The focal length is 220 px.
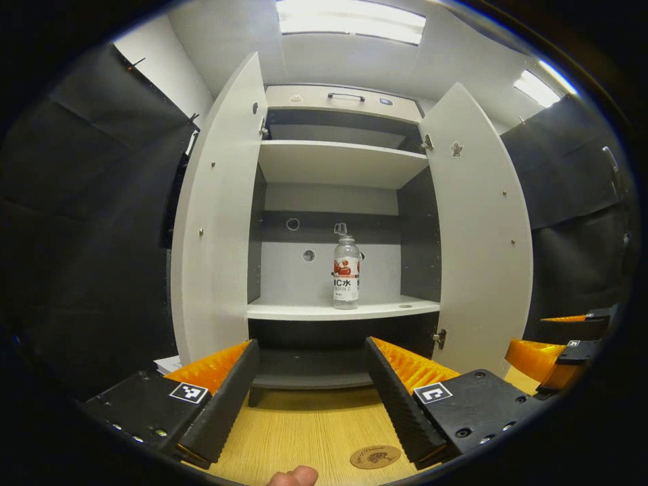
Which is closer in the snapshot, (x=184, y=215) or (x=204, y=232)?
(x=184, y=215)

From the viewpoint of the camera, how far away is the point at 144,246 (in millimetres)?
622

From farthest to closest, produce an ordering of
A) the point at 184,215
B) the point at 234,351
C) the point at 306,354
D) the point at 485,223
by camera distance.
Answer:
the point at 306,354 → the point at 485,223 → the point at 184,215 → the point at 234,351

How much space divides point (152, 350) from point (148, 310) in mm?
207

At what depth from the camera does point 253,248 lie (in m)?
0.567

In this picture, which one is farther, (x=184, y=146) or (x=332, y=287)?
(x=184, y=146)

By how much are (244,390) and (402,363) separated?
98mm

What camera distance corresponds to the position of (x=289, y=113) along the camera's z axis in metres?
0.544

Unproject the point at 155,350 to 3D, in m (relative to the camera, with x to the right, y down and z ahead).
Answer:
(-0.702, 0.515, 0.587)

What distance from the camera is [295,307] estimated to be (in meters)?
0.508

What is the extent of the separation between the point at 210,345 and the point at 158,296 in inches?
28.90

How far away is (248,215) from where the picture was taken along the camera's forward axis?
415mm

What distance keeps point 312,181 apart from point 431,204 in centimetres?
40.4

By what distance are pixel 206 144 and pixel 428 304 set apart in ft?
1.891

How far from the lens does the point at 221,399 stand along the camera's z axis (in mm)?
66

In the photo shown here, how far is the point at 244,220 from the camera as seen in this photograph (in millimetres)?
391

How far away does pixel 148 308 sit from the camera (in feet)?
1.970

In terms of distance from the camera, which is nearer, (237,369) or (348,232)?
(237,369)

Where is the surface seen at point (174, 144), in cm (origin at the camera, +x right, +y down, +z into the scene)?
(-73.4, -56.3, 77.6)

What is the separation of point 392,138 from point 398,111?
0.124 m

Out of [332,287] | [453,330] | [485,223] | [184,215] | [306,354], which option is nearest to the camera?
[184,215]

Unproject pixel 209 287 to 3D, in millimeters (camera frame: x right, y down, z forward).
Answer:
(-134, 59, 223)

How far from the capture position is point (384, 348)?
0.404 ft
